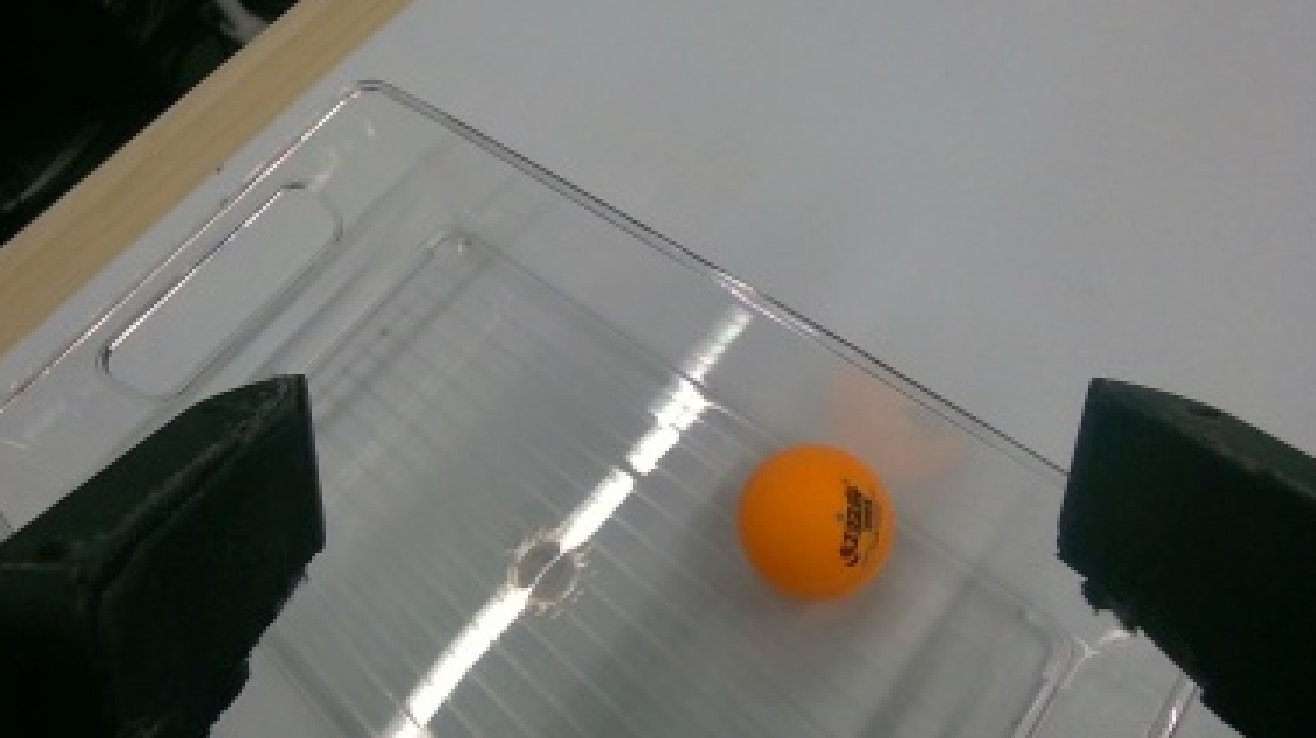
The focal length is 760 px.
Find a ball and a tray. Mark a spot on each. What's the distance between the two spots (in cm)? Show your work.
Ball: pixel (817, 519), depth ≈ 18.2 cm
Tray: pixel (582, 211), depth ≈ 29.4 cm
Offset in the image plane ≈ 11.3 cm
Depth offset = 29.4 - 18.2 = 11.2 cm
Total distance = √(offset in the image plane² + depth offset²) = √(11.3² + 11.2²) = 15.9 cm
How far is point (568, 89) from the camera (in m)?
0.326
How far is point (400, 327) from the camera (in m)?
0.284
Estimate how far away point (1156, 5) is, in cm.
28.7
